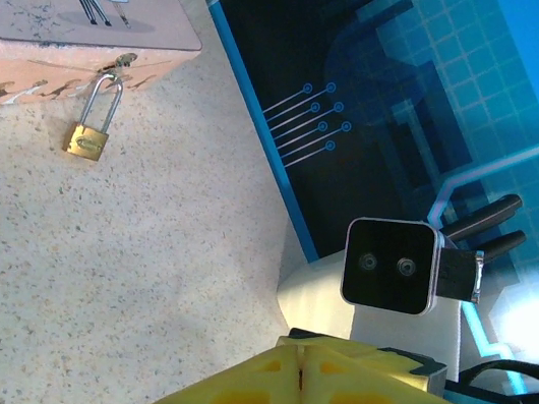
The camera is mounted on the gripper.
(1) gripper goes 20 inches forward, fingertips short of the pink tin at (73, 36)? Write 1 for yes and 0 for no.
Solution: 0
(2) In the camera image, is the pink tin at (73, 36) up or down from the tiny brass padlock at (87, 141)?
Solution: up
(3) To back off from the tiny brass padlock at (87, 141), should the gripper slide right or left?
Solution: right
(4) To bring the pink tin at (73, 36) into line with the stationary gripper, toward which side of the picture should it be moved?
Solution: right
